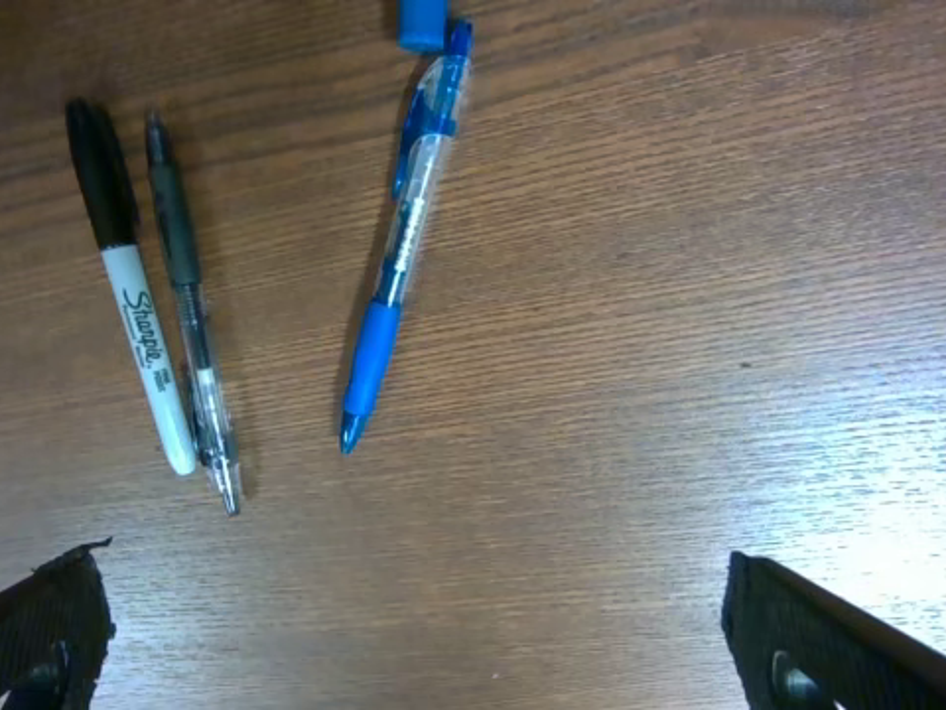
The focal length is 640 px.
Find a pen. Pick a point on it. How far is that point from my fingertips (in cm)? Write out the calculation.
Where the fingertips would meet: at (420, 588), depth ≈ 9.5 cm
Pen: at (93, 137), depth ≈ 21.5 cm
Forward = object depth − fingertip depth = 21.5 − 9.5 = 12.0 cm
Right of the fingertips ≈ -11.1 cm
Down from the fingertips ≈ -10.8 cm
Total distance = √(forward² + right² + down²) = √(12.0² + (-11.1)² + (-10.8)²) = 19.6 cm
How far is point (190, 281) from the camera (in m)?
0.222
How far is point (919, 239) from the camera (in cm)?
19.0
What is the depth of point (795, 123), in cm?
18.8
